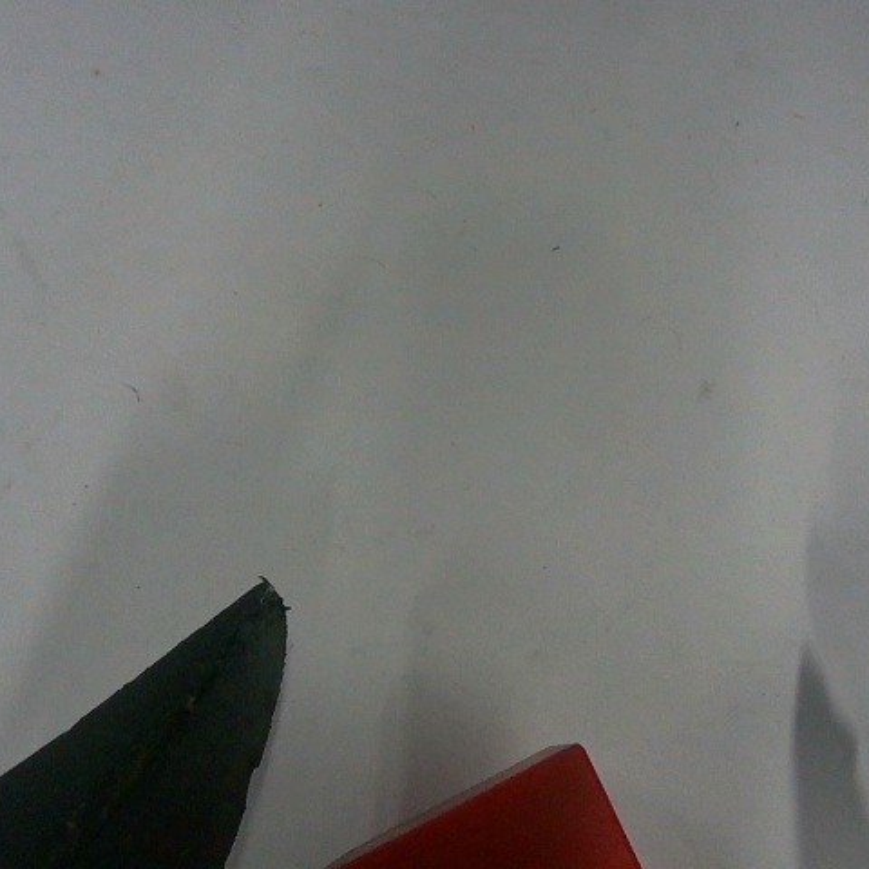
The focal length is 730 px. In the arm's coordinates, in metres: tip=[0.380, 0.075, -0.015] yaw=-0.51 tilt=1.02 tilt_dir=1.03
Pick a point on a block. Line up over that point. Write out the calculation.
Block: at (518, 819)
Spot straight below the gripper: (569, 651)
Gap right in the picture: about -0.010 m
Gap up in the picture: about -0.026 m
Picture right, in the arm's axes = (cos(yaw), sin(yaw)) = (cos(-0.51), sin(-0.51)) = (0.873, -0.488)
Picture up, in the arm's axes = (-sin(yaw), cos(yaw)) = (0.488, 0.873)
Move = gap right * picture right + gap up * picture up = -0.010 * (0.873, -0.488) + (-0.026) * (0.488, 0.873) = (-0.021, -0.018) m
New position = tip + move = (0.380, 0.075) + (-0.021, -0.018) = (0.359, 0.057) m
Length of the move = sqrt((-0.021)^2 + (-0.018)^2) = 0.028 m
Already lined up (within 0.02 m)? 0.028 >= 0.02, so no
